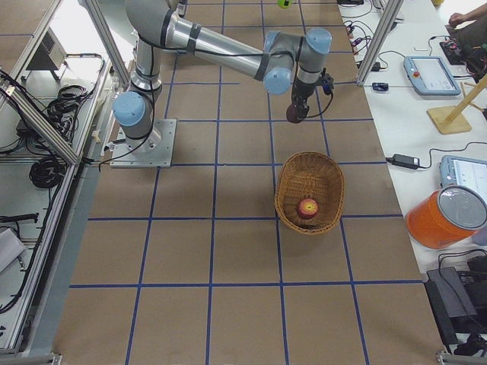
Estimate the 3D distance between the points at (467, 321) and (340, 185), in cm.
57.8
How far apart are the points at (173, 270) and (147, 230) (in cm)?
18.5
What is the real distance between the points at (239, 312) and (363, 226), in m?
0.539
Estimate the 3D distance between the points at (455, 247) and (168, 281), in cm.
108.0
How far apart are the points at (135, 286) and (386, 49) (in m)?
1.809
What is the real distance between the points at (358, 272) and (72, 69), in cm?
276.8
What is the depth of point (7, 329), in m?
1.460
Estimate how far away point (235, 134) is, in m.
1.263
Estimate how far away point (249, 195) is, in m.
1.113
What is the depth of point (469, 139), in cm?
133.9
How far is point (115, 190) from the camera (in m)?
1.123
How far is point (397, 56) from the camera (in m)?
1.640
